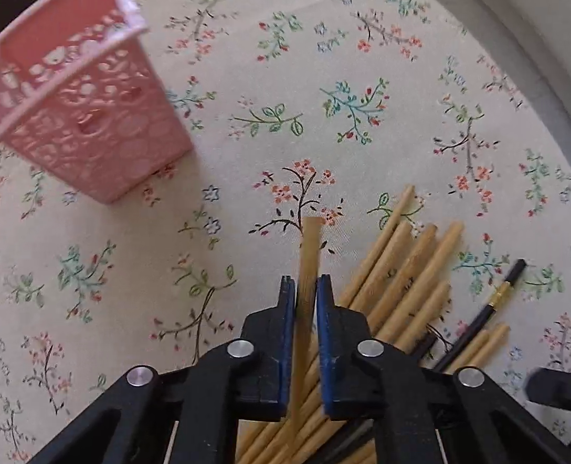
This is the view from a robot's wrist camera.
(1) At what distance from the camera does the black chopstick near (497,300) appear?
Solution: As far as I can tell, the black chopstick near (497,300) is 18.0 cm from the camera.
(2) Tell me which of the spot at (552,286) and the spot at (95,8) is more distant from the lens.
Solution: Ranking the spot at (552,286) and the spot at (95,8) by depth, the farther comes out as the spot at (552,286).
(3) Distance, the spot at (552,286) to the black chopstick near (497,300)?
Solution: From the spot at (552,286) to the black chopstick near (497,300) it is 6.2 cm.
